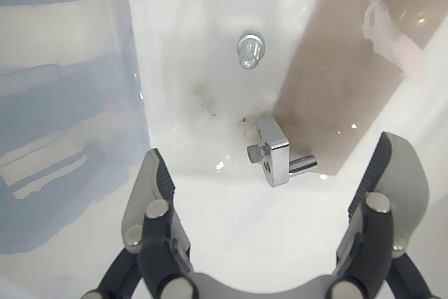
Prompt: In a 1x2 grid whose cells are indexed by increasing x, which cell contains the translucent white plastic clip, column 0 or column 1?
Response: column 1

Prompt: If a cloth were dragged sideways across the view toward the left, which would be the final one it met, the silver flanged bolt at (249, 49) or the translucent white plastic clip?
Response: the silver flanged bolt

